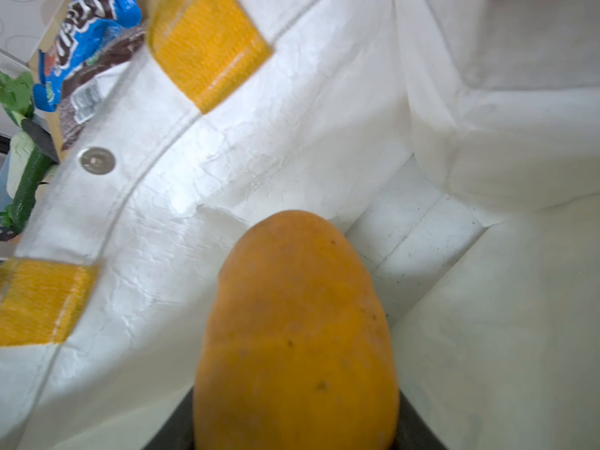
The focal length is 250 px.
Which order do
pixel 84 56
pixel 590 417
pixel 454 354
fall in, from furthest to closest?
pixel 84 56 > pixel 454 354 > pixel 590 417

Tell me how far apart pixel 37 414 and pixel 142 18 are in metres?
0.24

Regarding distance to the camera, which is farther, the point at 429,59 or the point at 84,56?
the point at 84,56

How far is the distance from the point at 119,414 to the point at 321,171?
194 mm

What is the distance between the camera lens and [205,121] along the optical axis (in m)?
0.12

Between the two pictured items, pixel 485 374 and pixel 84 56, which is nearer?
pixel 485 374

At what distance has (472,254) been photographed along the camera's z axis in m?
0.21

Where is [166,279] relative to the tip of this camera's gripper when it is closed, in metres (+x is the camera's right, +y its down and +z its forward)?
(-0.079, -0.018, 0.058)

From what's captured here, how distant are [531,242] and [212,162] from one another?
0.20 metres

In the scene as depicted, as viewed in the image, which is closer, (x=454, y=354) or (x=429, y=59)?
(x=429, y=59)

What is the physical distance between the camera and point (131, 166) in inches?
4.84

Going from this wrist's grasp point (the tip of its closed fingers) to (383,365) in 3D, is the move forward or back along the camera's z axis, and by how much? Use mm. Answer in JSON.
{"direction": "back", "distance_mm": 25}

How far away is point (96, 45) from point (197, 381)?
244 mm

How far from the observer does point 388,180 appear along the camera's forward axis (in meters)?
0.25

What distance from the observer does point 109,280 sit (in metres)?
0.13

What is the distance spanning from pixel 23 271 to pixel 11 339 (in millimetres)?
29

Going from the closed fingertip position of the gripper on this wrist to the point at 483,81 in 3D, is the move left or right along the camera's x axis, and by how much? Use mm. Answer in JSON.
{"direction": "right", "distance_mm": 56}

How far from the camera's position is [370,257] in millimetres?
251

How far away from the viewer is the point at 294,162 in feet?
0.55

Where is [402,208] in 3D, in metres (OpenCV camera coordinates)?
(0.100, -0.015, 0.247)

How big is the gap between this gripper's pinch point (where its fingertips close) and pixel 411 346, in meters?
0.14

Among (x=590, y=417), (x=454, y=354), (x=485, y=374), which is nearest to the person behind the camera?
(x=590, y=417)

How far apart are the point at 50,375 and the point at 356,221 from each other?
0.786 ft

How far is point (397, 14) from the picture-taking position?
10.6 centimetres

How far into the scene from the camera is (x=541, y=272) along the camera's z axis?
0.471ft

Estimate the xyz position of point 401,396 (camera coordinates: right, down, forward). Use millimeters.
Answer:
(33, 53, 84)

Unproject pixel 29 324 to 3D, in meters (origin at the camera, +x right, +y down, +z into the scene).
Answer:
(-0.124, 0.043, 0.112)
